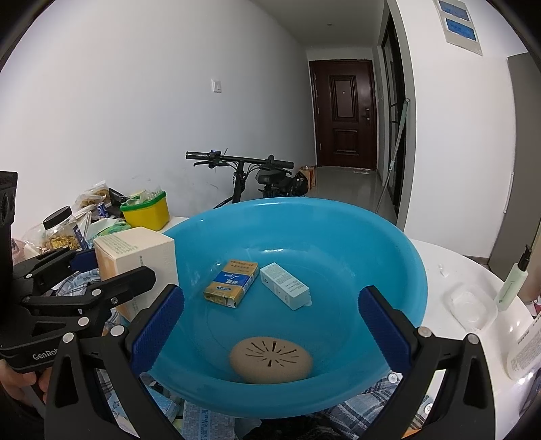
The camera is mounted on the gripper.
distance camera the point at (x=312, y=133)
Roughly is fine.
346 centimeters.
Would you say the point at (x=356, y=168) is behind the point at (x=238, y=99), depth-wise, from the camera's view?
Yes.
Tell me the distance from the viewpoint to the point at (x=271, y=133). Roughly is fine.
197 centimeters.
